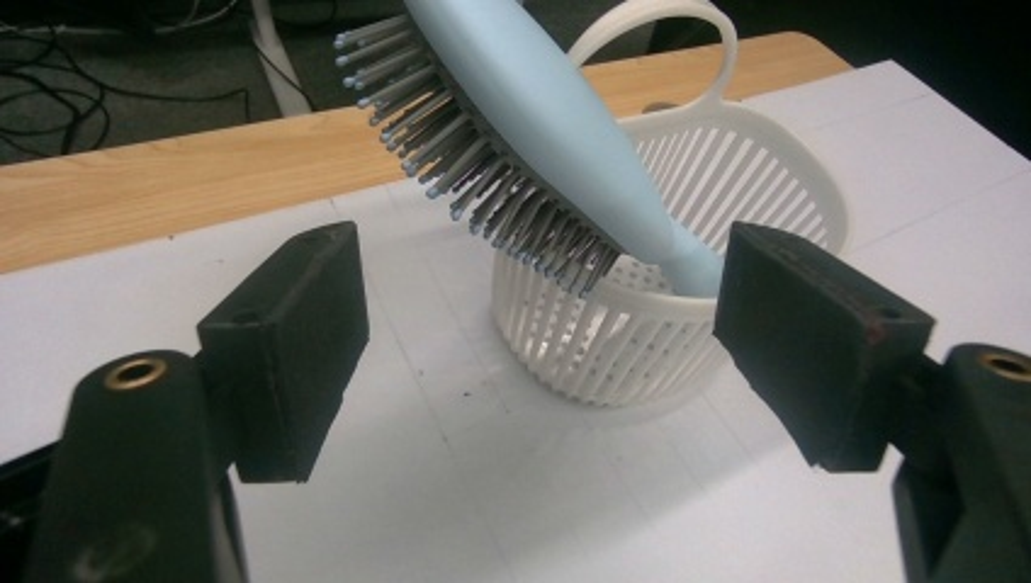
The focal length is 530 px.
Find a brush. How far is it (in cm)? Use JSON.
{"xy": [502, 132], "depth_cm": 10.9}
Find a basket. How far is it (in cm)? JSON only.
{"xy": [621, 346], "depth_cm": 19.3}
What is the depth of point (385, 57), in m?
0.113
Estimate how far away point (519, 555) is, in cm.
20.3
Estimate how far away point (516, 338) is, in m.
0.238
